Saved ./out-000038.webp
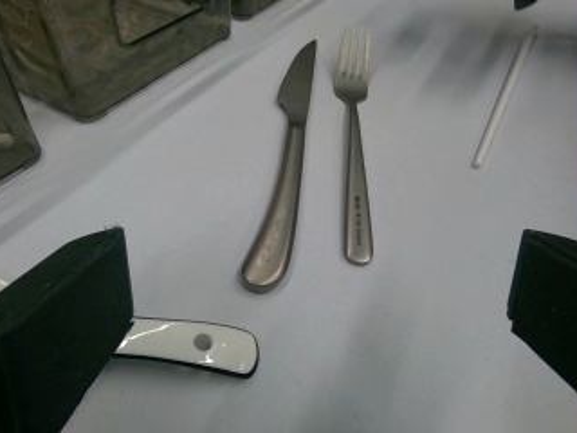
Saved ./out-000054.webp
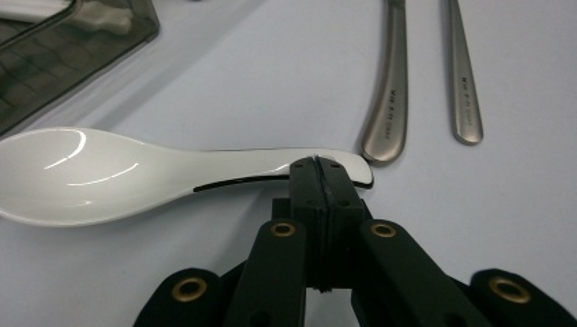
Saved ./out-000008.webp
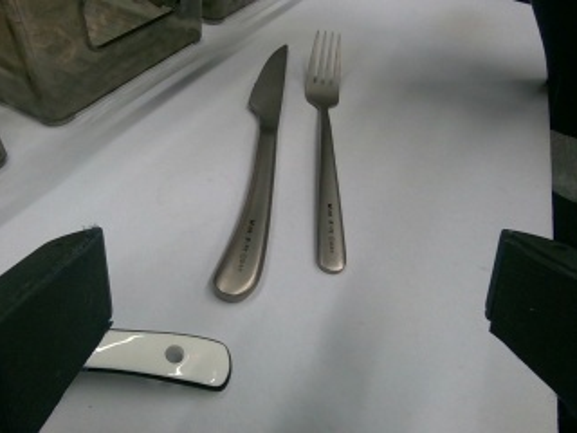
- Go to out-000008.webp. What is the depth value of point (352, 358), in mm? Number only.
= 151
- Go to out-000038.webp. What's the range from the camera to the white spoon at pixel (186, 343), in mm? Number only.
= 139
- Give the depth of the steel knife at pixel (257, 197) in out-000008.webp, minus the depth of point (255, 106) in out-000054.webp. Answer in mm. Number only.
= 53
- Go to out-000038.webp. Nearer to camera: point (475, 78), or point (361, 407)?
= point (361, 407)
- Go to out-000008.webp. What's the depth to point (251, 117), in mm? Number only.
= 244
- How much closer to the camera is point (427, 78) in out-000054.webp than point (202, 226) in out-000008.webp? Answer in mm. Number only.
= 28
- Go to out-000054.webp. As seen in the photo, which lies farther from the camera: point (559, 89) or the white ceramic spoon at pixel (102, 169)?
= point (559, 89)
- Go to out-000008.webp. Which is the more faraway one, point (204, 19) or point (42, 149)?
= point (204, 19)
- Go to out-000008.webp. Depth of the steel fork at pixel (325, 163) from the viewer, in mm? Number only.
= 222
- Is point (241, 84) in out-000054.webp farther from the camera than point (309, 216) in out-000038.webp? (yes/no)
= No.
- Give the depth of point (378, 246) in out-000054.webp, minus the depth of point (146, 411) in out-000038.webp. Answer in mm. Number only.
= -64
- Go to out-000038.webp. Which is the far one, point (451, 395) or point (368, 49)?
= point (368, 49)
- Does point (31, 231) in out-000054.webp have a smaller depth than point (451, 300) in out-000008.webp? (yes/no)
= Yes.
